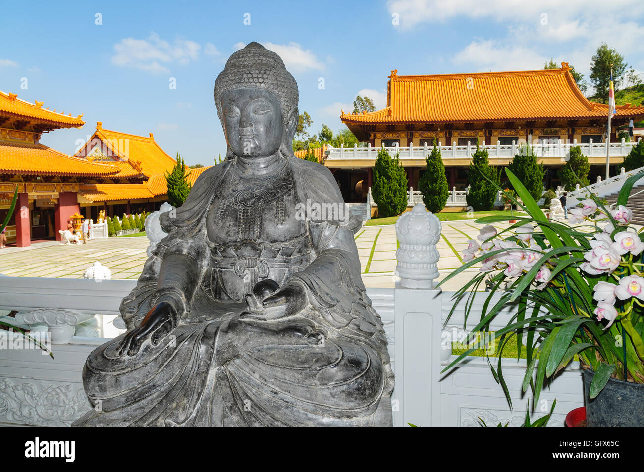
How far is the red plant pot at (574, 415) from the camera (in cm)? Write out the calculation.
Opposite edges: (579, 407), (579, 427)
Actual span: about 8.5 cm
Span in the image = 427 - 407 = 20 px
Focal length: about 450 px
Depth = focal length * actual span / span in the image = 450 * 8.5 / 20 = 191.2 cm
